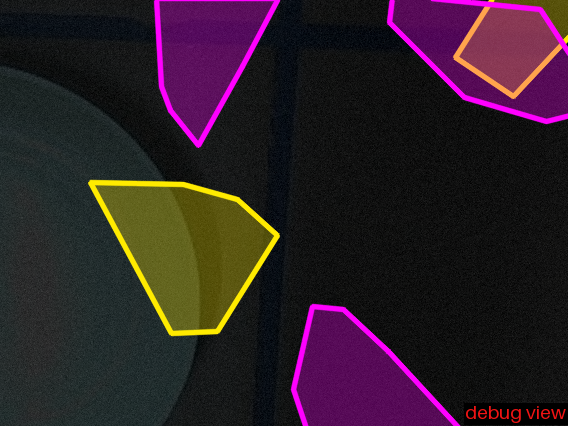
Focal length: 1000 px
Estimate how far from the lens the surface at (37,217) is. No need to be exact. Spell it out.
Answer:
seventeen inches
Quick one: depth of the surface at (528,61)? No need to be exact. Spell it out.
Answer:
seventeen inches
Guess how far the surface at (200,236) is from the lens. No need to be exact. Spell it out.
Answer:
seventeen inches
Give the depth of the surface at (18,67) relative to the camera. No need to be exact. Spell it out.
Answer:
seventeen inches
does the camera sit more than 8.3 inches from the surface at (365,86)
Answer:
yep
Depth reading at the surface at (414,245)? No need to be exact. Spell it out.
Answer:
seventeen inches
